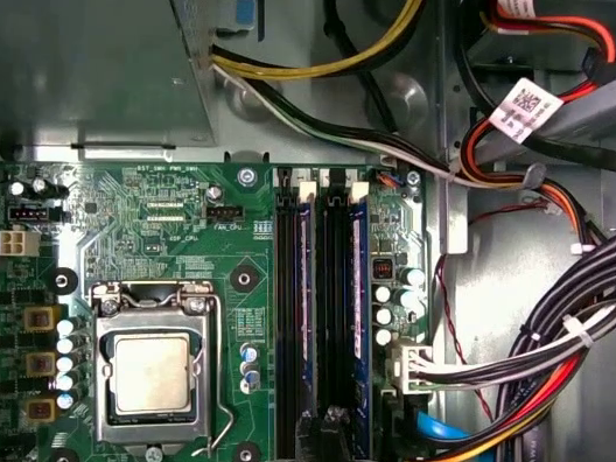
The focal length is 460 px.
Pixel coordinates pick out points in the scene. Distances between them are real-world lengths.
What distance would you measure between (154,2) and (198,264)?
11.9 centimetres

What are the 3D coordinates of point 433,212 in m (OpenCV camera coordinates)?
(0.058, -0.008, 0.216)

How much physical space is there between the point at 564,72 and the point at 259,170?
0.15 m

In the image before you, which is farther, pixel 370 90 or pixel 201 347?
pixel 370 90

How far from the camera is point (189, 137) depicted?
19.1 centimetres

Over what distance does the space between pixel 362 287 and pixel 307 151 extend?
68 mm

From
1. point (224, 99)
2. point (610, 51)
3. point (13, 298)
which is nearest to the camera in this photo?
point (610, 51)

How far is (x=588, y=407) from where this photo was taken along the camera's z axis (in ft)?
0.76

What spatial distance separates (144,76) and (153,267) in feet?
0.29

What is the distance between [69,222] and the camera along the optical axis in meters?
0.19

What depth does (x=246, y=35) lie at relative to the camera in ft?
0.70

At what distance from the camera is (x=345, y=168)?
8.11 inches

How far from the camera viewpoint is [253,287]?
0.644 feet

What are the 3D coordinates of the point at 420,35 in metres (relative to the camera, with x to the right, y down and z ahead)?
(0.053, -0.092, 0.224)

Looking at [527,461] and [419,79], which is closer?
[527,461]

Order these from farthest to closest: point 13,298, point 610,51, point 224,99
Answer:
point 224,99 → point 13,298 → point 610,51

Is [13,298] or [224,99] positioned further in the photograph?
[224,99]

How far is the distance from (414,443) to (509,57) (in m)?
0.17

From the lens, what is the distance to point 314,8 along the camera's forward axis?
219 mm

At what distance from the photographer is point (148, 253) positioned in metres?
0.19

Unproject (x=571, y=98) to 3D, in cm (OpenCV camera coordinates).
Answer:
(8.4, -4.2, 15.2)

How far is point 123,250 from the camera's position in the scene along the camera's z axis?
0.626 ft

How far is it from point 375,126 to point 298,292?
0.283 feet
